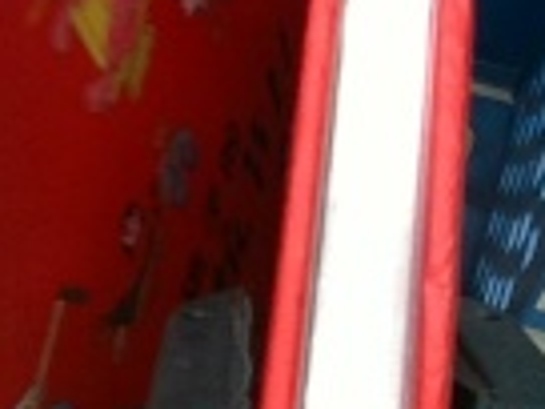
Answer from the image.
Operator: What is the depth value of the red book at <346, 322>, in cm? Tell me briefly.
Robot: The camera sees the red book at <346, 322> at a depth of 7.6 centimeters.
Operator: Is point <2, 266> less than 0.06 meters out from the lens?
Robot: no
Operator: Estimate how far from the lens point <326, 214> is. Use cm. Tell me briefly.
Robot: Point <326, 214> appears at a camera distance of 8.0 centimeters.
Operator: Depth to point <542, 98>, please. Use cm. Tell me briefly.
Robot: In this image, the depth of point <542, 98> is roughly 25.0 centimeters.
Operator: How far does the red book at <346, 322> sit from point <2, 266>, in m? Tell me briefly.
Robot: The distance separating point <2, 266> and the red book at <346, 322> is roughly 0.031 meters.
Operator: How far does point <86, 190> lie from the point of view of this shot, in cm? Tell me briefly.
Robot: From the lens, point <86, 190> is about 9.3 centimeters away.
